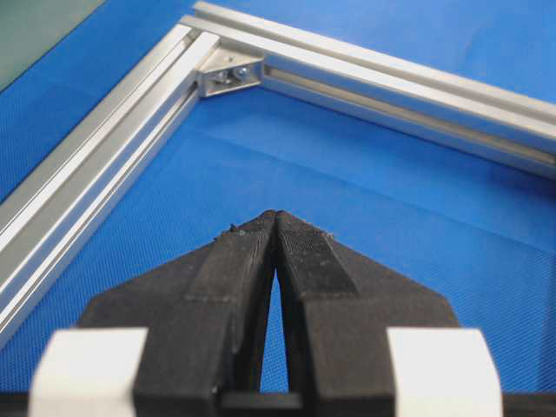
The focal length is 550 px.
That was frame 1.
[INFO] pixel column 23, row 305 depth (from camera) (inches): 9.1
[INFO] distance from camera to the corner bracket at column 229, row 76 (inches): 13.0
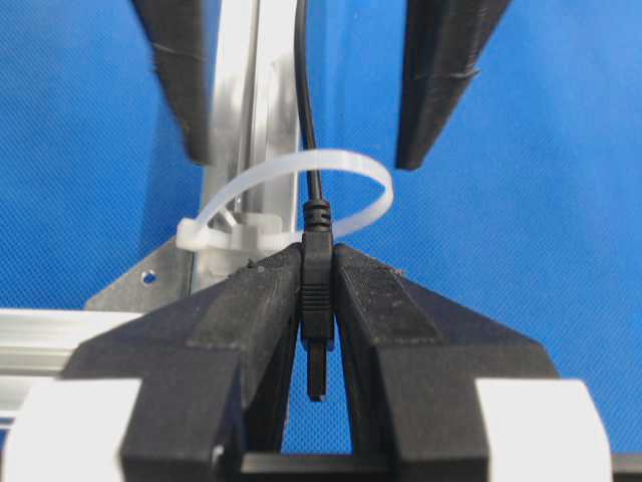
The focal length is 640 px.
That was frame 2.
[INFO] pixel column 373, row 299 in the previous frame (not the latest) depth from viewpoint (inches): 3.0
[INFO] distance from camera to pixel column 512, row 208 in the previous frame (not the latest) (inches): 11.2
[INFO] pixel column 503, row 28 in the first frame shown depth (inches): 15.6
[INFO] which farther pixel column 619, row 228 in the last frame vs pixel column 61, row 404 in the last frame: pixel column 619, row 228 in the last frame
